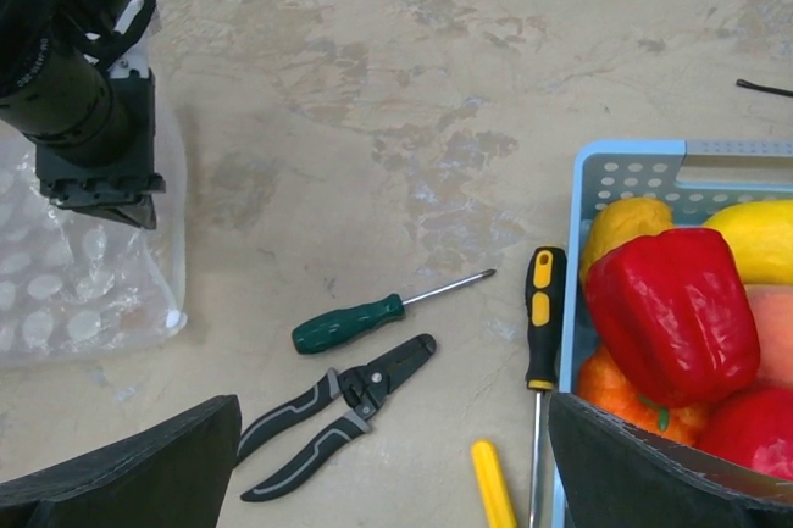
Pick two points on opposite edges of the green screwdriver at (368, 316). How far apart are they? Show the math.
Physical span ≈ 15.6 cm
Edges: (293, 342), (491, 276)
Apparent span = √((491 − 293)² + (342 − 276)²) = 209 px
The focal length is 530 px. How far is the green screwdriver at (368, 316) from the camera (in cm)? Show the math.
Distance = focal length × physical span ÷ apparent span = 530 × 15.6 ÷ 209 = 39.6 cm
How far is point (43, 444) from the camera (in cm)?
43.0
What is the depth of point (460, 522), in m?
0.344
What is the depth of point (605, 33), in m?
0.471
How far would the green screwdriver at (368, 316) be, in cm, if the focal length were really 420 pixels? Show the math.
Distance = focal length × physical span ÷ apparent span = 420 × 15.6 ÷ 209 = 31.3 cm
